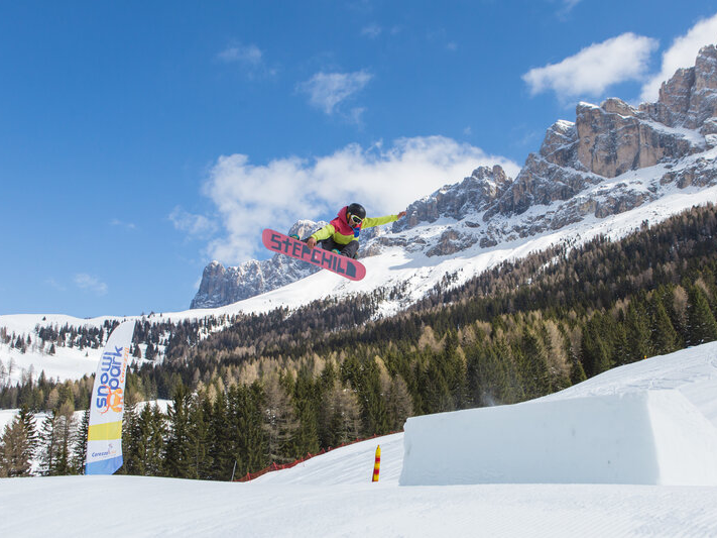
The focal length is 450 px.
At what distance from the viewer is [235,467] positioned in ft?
113

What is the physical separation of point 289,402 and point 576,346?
3382 cm

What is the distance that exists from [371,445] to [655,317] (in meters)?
43.3

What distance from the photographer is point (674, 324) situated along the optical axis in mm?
50619

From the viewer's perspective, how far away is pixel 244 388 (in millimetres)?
40631

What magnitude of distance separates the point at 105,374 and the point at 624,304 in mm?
66549

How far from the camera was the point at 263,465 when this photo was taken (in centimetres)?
3604

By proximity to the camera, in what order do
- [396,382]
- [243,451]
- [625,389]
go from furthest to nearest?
[396,382], [243,451], [625,389]

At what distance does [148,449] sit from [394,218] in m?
33.4

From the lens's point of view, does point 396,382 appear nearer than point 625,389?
No

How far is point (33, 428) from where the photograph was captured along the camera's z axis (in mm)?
45098

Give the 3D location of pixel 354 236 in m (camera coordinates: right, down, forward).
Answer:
(-0.11, -0.96, 13.51)

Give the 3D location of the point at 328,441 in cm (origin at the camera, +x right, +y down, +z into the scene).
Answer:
(-268, 1540, 4075)

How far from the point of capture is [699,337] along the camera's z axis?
46.7m

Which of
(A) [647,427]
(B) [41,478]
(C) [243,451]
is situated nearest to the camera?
(A) [647,427]

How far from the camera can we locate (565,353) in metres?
48.1

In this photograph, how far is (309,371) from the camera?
70.3 metres

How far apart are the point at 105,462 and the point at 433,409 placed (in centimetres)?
3135

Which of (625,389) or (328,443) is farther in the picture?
(328,443)

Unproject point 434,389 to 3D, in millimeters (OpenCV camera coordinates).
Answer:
(7410, 11706, 44179)

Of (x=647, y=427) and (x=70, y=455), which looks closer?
(x=647, y=427)

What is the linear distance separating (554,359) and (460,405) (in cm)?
1132

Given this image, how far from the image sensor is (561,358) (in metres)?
46.8
